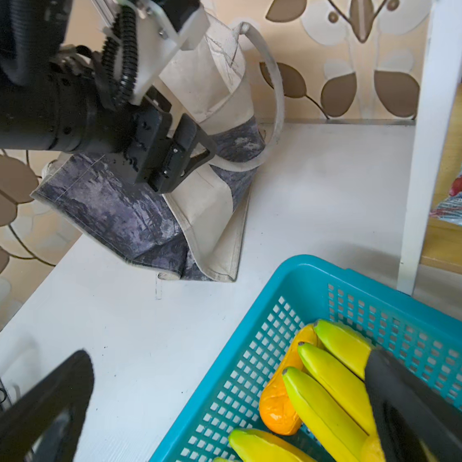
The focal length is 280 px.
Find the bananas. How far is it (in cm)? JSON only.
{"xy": [330, 391], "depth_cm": 25.9}
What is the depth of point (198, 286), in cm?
46.6
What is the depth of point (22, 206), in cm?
66.1
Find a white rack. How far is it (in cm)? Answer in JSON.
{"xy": [433, 138], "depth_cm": 12.9}
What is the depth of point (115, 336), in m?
0.471
